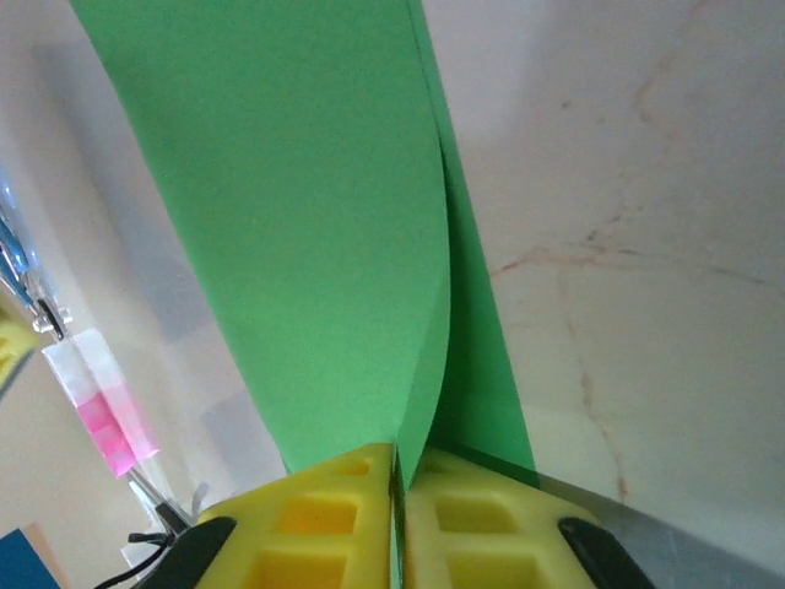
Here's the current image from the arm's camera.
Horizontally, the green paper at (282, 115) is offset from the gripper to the left.
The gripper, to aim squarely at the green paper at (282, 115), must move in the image up.
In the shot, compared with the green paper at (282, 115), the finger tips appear lower.
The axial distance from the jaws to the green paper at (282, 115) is 1.9 centimetres.
